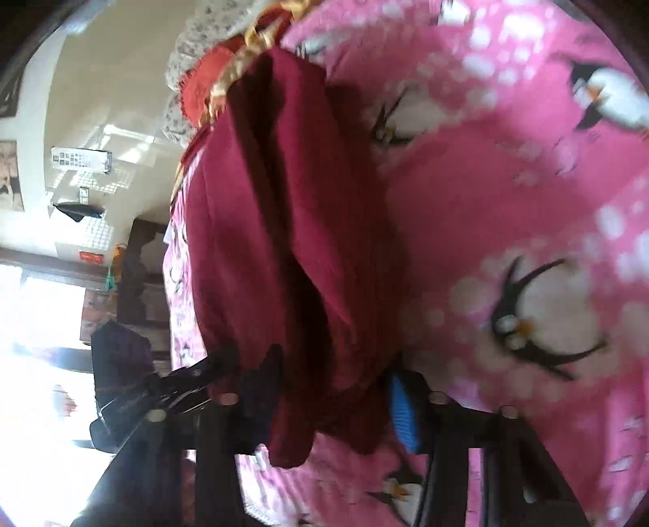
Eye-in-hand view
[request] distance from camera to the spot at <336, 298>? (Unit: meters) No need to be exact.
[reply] 0.10
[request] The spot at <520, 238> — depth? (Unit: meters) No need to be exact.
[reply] 0.08
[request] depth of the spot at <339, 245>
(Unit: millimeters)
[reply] 101
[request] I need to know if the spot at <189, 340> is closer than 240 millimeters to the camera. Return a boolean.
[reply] False
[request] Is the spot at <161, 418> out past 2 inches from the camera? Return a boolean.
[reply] True
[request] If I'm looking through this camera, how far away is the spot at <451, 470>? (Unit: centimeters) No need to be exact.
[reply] 5
